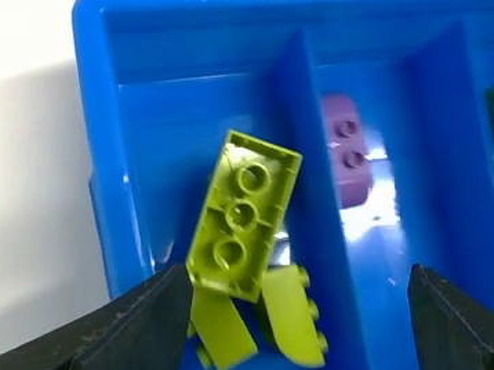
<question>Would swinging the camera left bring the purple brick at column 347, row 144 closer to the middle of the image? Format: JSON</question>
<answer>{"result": "no"}</answer>
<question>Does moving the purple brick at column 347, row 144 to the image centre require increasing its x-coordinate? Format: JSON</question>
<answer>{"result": "no"}</answer>
